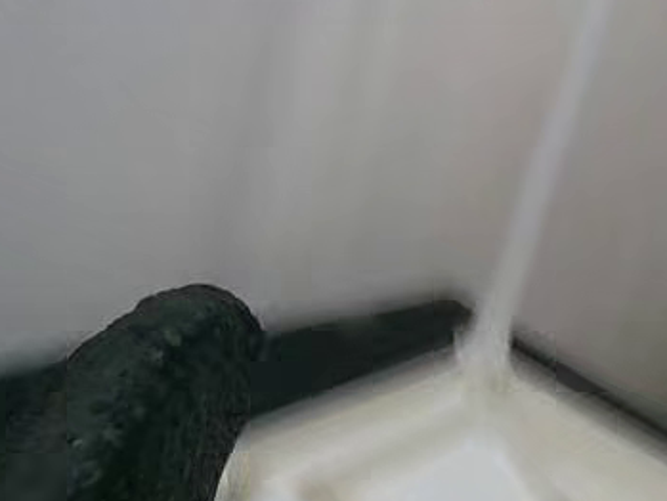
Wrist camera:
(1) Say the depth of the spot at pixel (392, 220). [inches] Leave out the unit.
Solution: 29.8
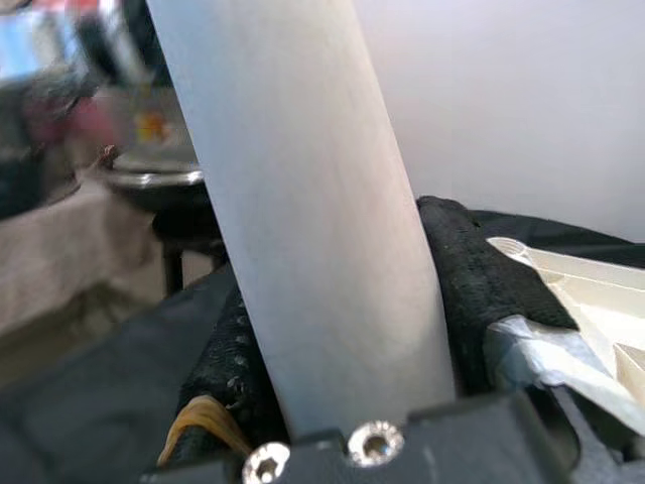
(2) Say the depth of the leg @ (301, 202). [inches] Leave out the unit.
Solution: 2.3
